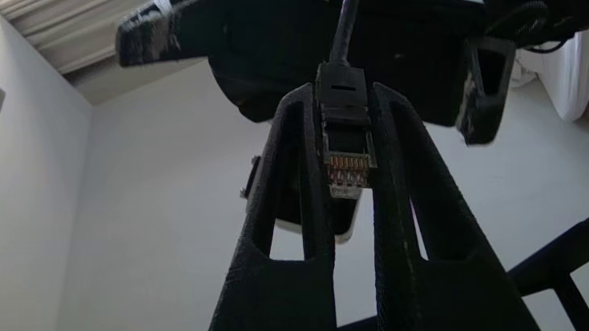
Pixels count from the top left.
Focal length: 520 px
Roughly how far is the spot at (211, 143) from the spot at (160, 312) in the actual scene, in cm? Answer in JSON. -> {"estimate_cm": 92.5}
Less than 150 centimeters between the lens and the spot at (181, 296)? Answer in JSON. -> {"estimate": false}
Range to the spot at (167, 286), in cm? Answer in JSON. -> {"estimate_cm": 273.3}
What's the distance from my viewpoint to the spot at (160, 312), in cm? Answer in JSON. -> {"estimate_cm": 272.0}
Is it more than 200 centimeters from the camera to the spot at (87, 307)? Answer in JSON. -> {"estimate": true}
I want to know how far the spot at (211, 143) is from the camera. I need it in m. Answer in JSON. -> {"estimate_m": 2.891}
